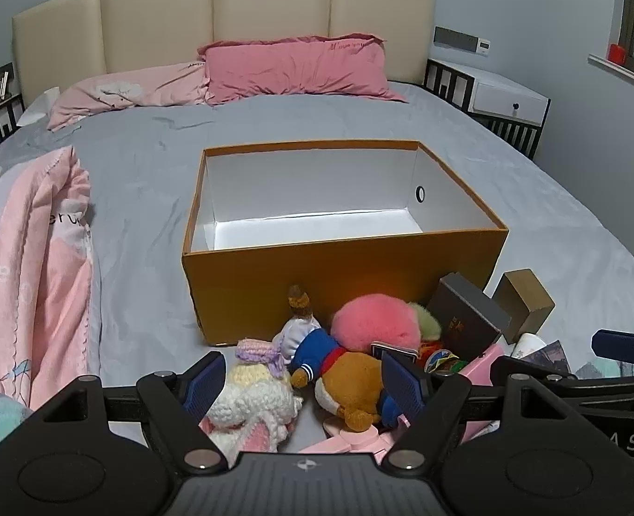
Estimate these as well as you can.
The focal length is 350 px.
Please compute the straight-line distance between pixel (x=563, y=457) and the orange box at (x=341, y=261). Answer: 23.1 cm
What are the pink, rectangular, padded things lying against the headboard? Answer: Pillows
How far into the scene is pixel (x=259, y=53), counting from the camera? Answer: 108.1 cm
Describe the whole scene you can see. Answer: A large open box with a brown outside and white inside sits empty on a bed with a grey sheet. In front of it is a pile of soft toys, small boxes and other items, with black gripper parts along the bottom edge. Pink pillows lie by a cream headboard, and a white bedside table stands at the right.
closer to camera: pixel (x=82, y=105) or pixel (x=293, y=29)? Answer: pixel (x=82, y=105)
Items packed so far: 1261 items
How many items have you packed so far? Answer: 1261 items
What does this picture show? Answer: It shows an empty open box on a bed, with a heap of toys and small items in front of it and black grippers in the foreground.
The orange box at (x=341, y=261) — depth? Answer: 27.5 cm
